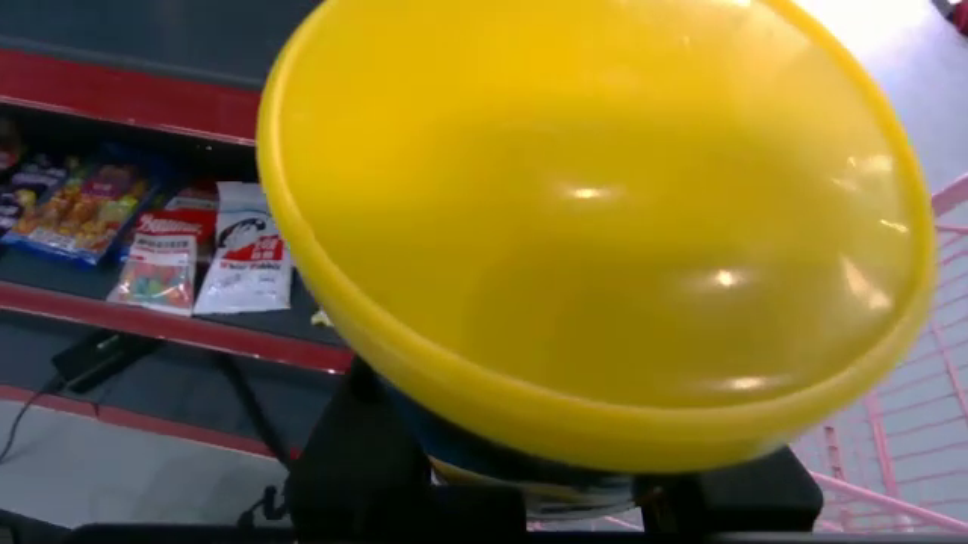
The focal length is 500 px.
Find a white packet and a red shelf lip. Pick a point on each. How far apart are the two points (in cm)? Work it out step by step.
White packet: at (247, 286), depth ≈ 72.4 cm
Red shelf lip: at (203, 111), depth ≈ 37.6 cm
Difference across the image ≈ 19.2 cm
Depth difference = 72.4 - 37.6 = 34.8 cm
Total distance = √(difference across the image² + depth difference²) = √(19.2² + 34.8²) = 39.7 cm
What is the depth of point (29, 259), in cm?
75.6
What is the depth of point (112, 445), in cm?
104.7
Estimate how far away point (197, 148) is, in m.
0.850
